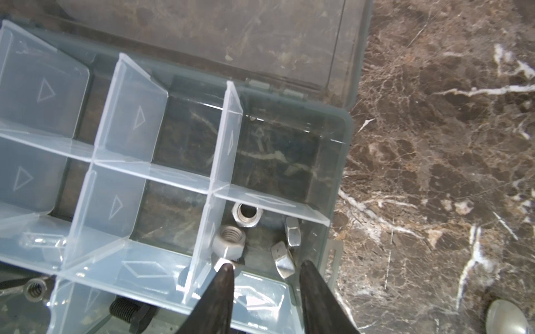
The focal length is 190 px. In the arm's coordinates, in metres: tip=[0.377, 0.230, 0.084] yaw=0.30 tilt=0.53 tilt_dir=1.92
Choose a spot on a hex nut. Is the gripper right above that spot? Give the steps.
Hex nut: at (229, 238)
Where the gripper would land: (267, 232)
Offset right in the picture: about -0.029 m
Offset up in the picture: about 0.000 m
Picture right, in the arm's axes = (cos(yaw), sin(yaw)) = (cos(0.30), sin(0.30)) = (0.955, 0.296)
Picture up, in the arm's axes = (-sin(yaw), cos(yaw)) = (-0.296, 0.955)
Move = offset right * picture right + offset up * picture up = -0.029 * (0.955, 0.296) + 0.000 * (-0.296, 0.955) = (-0.028, -0.009) m
Target = tip + move = (0.377, 0.230) + (-0.028, -0.009) = (0.349, 0.221) m
Length of the move = sqrt((-0.028)^2 + (-0.009)^2) = 0.029 m
Lined up (within 0.02 m)? 0.029 >= 0.02, so no
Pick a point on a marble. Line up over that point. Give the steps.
Marble: at (433, 221)
Where the gripper would land: (267, 232)
Offset right in the picture: about 0.147 m
Offset up in the picture: about 0.007 m
Picture right, in the arm's axes = (cos(yaw), sin(yaw)) = (cos(0.30), sin(0.30)) = (0.955, 0.296)
Picture up, in the arm's axes = (-sin(yaw), cos(yaw)) = (-0.296, 0.955)
Move = offset right * picture right + offset up * picture up = 0.147 * (0.955, 0.296) + 0.007 * (-0.296, 0.955) = (0.138, 0.050) m
Target = tip + move = (0.377, 0.230) + (0.138, 0.050) = (0.515, 0.280) m
Length of the move = sqrt(0.138^2 + 0.050^2) = 0.147 m
Lined up before the move (within 0.02 m)? 0.147 >= 0.02, so no
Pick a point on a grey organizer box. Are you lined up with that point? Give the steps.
Grey organizer box: at (103, 265)
Where the gripper would land: (267, 232)
Offset right in the picture: about -0.106 m
Offset up in the picture: about -0.009 m
Picture right, in the arm's axes = (cos(yaw), sin(yaw)) = (cos(0.30), sin(0.30)) = (0.955, 0.296)
Picture up, in the arm's axes = (-sin(yaw), cos(yaw)) = (-0.296, 0.955)
Move = offset right * picture right + offset up * picture up = -0.106 * (0.955, 0.296) + (-0.009) * (-0.296, 0.955) = (-0.099, -0.040) m
Target = tip + move = (0.377, 0.230) + (-0.099, -0.040) = (0.278, 0.190) m
Length of the move = sqrt((-0.099)^2 + (-0.040)^2) = 0.107 m
Lined up (within 0.02 m)? 0.107 >= 0.02, so no
